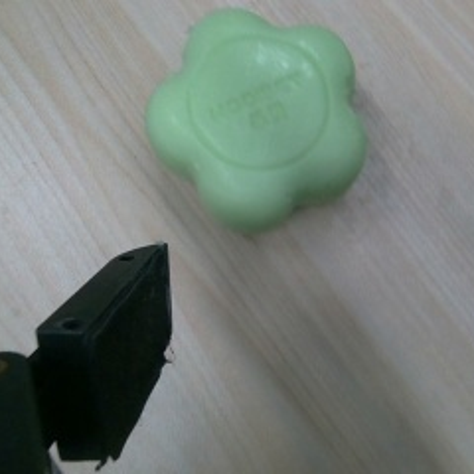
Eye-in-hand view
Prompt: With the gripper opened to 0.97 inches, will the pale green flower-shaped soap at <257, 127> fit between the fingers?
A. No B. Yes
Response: A

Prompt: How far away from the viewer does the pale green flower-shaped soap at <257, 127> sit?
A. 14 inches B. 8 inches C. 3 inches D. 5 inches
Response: D

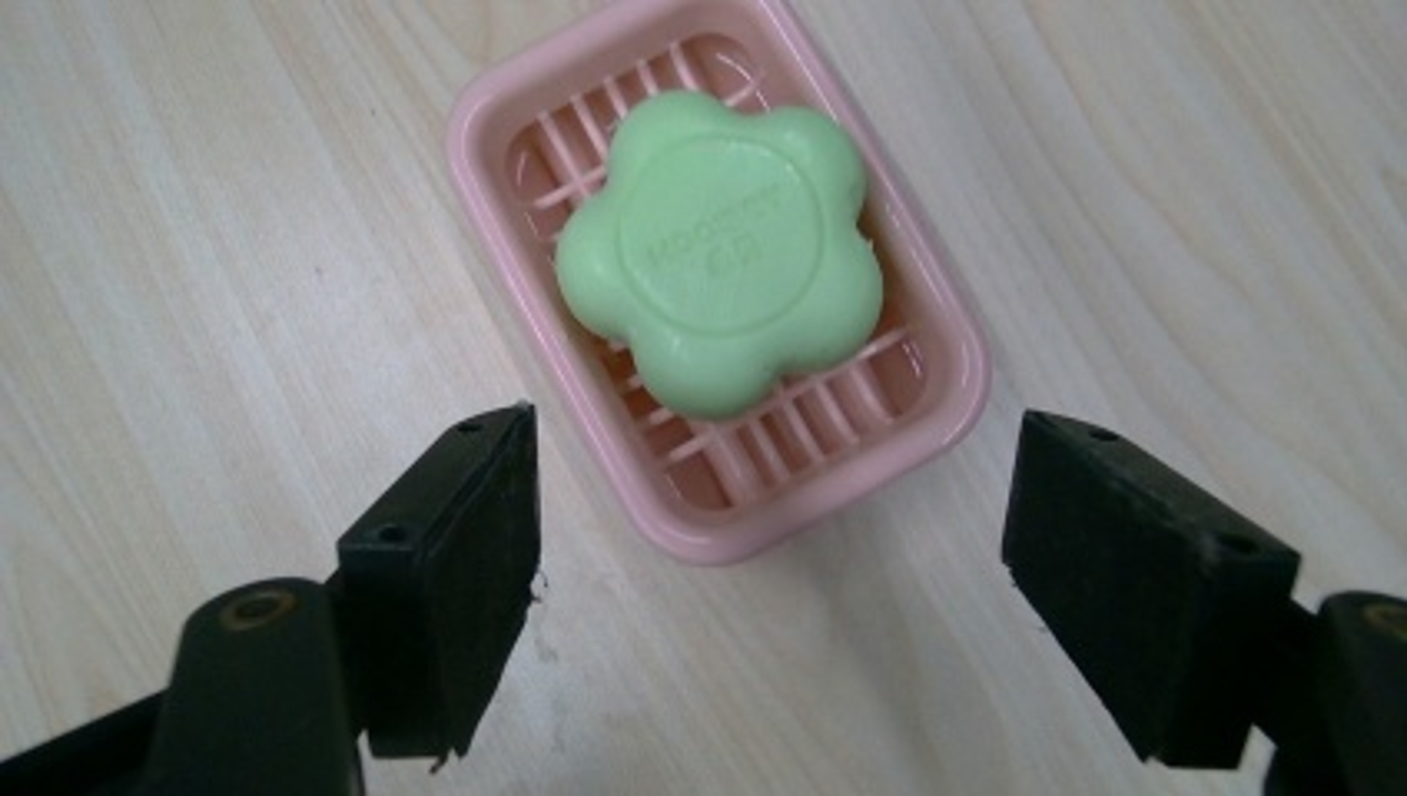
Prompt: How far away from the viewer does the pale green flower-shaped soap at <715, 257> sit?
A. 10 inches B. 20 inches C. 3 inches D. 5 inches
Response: D

